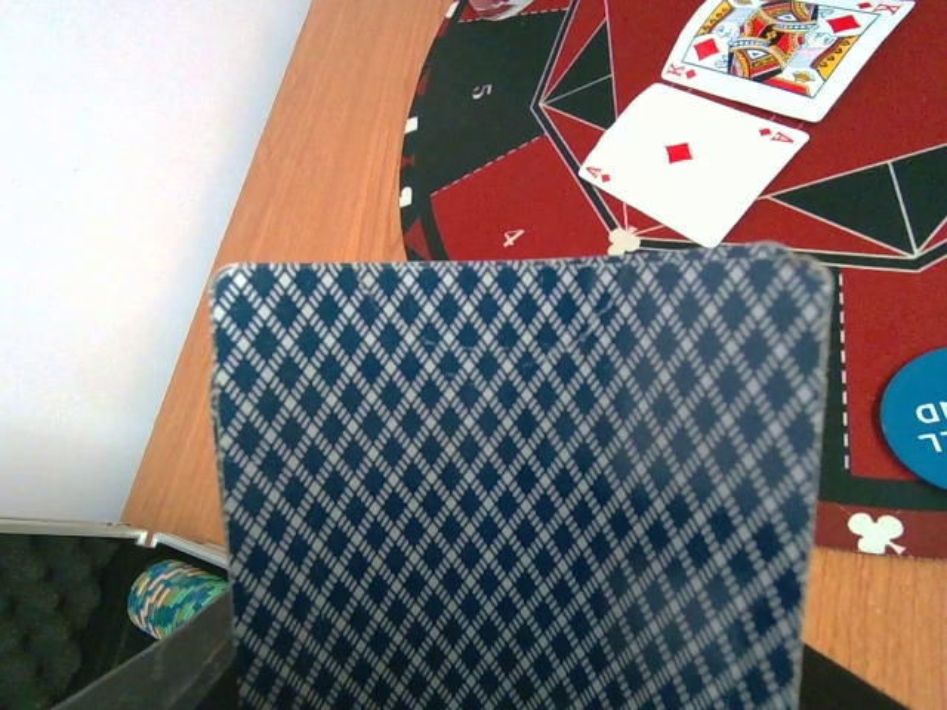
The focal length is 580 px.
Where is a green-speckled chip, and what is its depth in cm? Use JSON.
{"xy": [172, 592], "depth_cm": 30.2}
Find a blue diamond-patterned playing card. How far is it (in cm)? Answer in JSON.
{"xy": [520, 488], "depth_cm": 5.9}
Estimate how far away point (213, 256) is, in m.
0.49
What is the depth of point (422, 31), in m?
0.42
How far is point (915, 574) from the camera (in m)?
0.18
